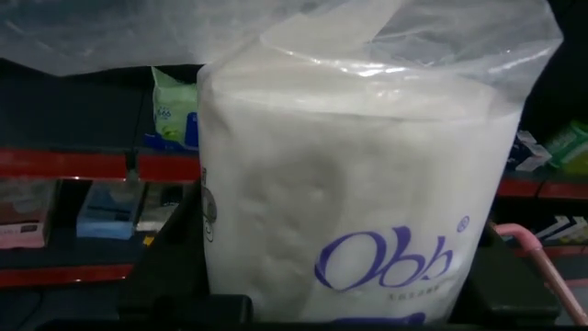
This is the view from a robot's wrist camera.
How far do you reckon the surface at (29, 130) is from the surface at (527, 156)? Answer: My estimate is 876 mm.
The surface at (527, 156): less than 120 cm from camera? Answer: yes
